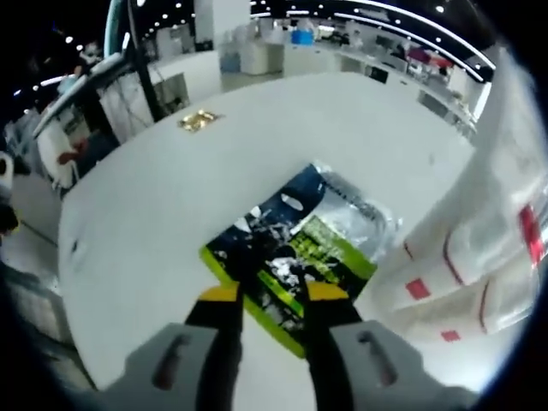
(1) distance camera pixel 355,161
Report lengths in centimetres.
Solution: 22.2 cm.
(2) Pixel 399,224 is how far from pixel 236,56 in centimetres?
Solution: 382.4 cm.
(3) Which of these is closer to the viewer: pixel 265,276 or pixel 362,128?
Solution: Pixel 265,276.
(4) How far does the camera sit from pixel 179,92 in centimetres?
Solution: 136.3 cm.
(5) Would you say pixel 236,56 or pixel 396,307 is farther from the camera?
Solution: Pixel 236,56.
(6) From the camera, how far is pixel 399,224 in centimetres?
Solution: 16.3 cm.
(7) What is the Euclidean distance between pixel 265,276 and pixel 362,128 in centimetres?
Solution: 30.5 cm.
